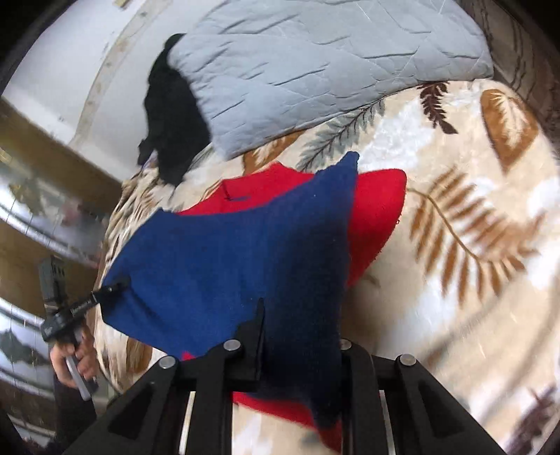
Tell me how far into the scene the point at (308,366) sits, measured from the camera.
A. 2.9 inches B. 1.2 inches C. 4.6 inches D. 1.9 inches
A
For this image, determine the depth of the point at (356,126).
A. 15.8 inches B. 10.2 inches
B
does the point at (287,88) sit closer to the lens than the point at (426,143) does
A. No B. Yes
A
